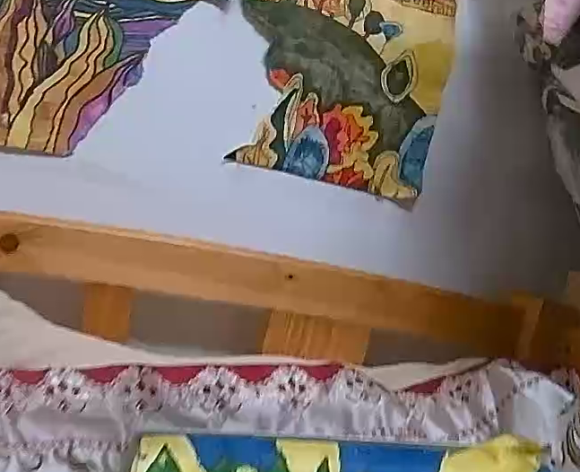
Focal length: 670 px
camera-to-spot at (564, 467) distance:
53 centimeters
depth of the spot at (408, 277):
80 centimeters
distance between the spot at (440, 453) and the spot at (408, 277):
28 centimeters
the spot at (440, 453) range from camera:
55 centimeters
